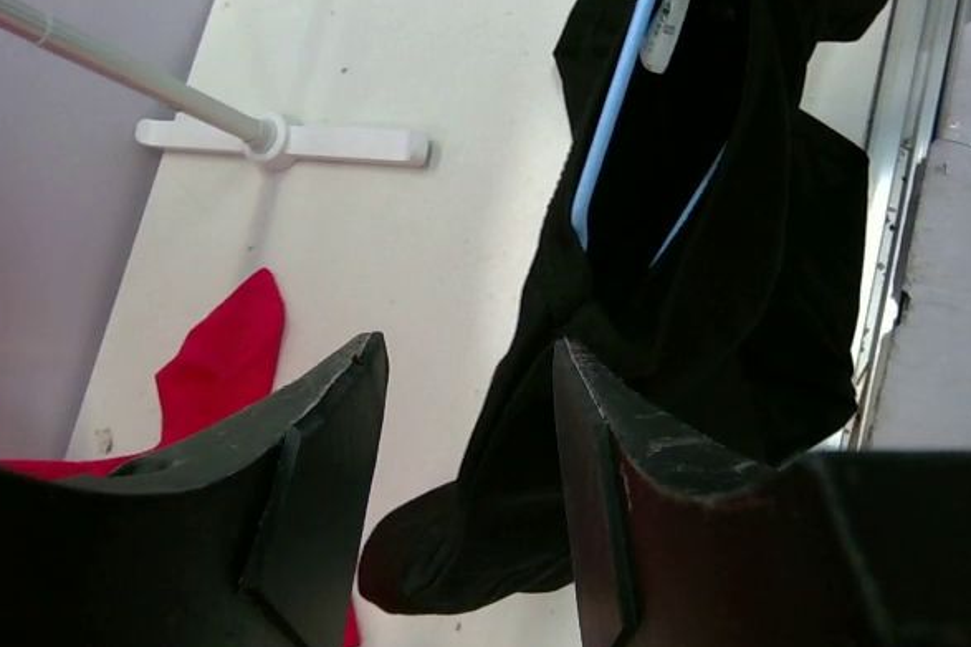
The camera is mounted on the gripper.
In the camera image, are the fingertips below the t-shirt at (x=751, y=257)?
Yes.
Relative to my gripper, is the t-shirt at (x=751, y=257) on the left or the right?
The answer is right.
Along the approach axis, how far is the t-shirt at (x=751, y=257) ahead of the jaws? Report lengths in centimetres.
About 7.0 cm, forward only.
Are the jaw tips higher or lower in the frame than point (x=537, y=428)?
The jaw tips are higher in the frame.
